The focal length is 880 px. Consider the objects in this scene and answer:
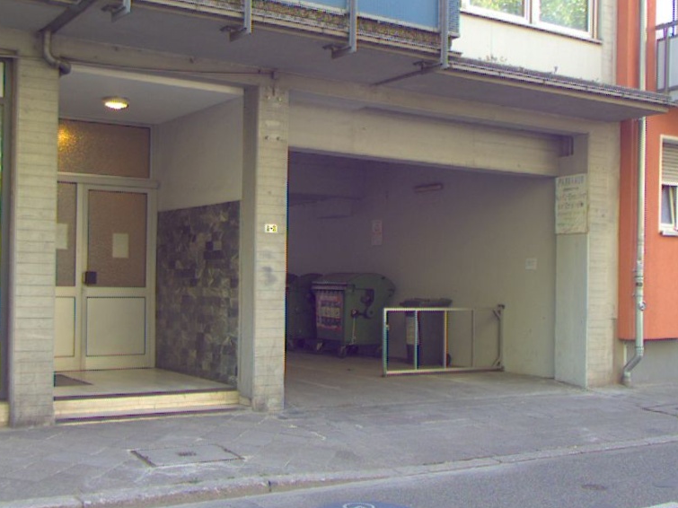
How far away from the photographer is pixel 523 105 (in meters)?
11.8

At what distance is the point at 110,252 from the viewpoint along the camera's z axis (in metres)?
11.1

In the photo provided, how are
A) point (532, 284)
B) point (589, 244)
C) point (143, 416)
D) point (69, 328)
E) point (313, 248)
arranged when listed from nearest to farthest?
point (143, 416) < point (69, 328) < point (589, 244) < point (532, 284) < point (313, 248)

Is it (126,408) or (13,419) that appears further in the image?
(126,408)

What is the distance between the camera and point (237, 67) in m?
9.32

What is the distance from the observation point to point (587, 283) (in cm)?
1251

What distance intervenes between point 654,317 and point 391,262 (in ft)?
15.2

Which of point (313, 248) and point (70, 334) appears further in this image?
point (313, 248)

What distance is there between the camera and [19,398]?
7.92 meters

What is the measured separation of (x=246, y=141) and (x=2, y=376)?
347 cm

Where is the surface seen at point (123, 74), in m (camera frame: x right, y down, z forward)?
(-2.22, -1.77, 8.94)

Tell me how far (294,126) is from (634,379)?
601cm

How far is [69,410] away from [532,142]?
296 inches

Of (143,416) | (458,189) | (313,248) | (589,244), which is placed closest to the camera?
(143,416)

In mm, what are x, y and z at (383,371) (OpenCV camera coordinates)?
(590, 1568, 12403)

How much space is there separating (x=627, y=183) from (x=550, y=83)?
271 cm

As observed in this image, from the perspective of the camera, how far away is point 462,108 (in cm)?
1121

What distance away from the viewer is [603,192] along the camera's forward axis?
12724mm

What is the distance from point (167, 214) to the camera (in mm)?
11001

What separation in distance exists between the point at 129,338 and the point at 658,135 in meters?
8.24

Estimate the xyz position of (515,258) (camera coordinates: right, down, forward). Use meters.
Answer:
(2.62, 0.08, 13.70)

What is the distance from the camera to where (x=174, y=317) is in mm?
11198
